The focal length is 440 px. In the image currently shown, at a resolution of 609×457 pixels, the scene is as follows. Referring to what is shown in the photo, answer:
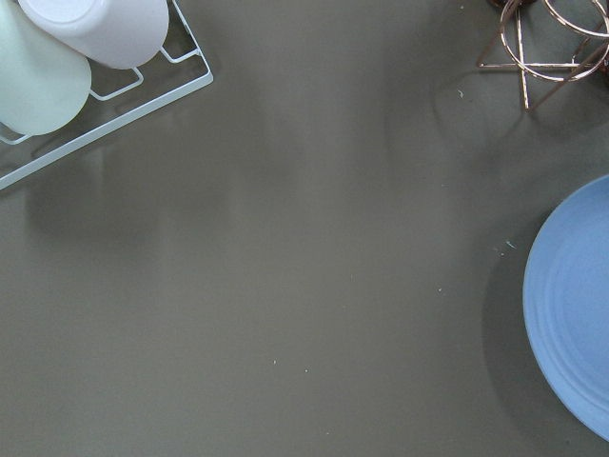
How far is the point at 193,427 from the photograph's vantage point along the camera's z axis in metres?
0.362

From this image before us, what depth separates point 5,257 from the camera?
389mm

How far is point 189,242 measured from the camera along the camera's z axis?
1.269 feet

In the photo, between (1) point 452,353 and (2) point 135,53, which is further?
(1) point 452,353

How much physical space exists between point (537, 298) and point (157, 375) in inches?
12.52

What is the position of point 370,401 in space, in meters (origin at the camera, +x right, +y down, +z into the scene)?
(0.054, 0.139, 0.361)

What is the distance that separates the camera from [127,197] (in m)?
0.394

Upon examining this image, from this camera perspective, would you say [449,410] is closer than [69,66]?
No

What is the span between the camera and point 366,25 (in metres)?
0.413

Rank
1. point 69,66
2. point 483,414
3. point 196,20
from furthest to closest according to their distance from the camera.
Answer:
point 196,20
point 483,414
point 69,66

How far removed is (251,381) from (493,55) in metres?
0.360

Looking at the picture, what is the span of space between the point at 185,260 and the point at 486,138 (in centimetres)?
28.7

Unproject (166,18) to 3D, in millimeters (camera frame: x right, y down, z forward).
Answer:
(-102, -157, 327)

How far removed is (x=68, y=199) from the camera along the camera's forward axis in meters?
0.396

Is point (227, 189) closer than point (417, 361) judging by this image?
No

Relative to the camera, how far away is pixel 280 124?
1.315 ft

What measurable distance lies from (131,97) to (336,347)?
0.291m

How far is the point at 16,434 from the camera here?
36.5cm

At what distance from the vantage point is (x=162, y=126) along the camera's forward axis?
1.326 feet

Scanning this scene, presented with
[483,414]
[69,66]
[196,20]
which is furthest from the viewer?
[196,20]

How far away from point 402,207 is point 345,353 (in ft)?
0.440

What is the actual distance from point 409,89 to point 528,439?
0.311 m

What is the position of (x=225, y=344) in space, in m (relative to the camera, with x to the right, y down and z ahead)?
(-0.066, 0.095, 0.372)
